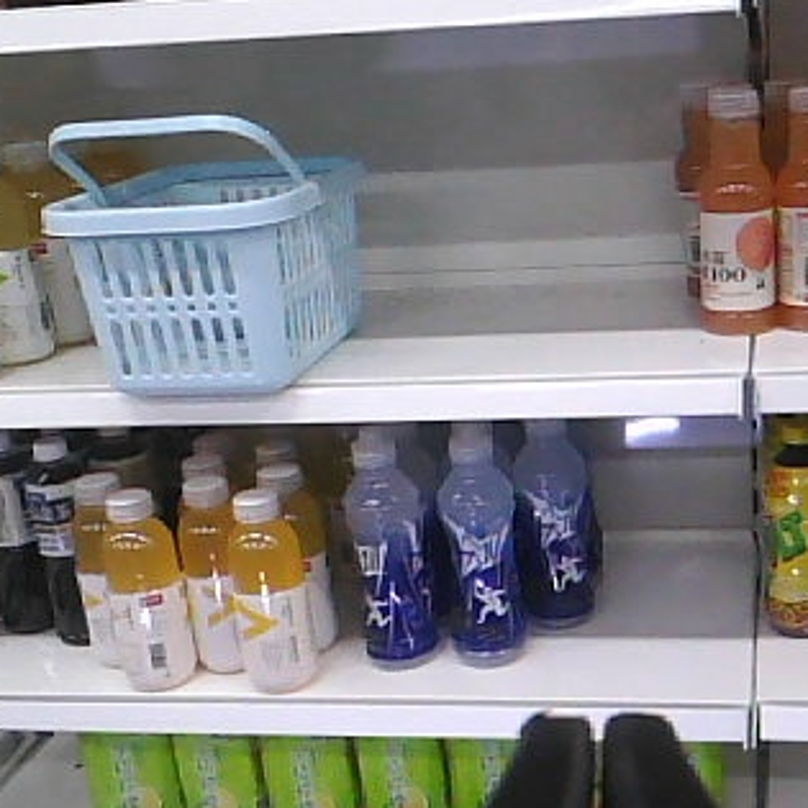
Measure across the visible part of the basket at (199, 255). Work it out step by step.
Real size: about 24.9 cm
Edge pixels: (73, 255), (355, 255)
Size in pixels = 355 - 73 = 282 px
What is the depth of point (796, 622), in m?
1.180
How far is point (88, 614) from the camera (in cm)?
121.0
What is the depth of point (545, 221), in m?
1.302
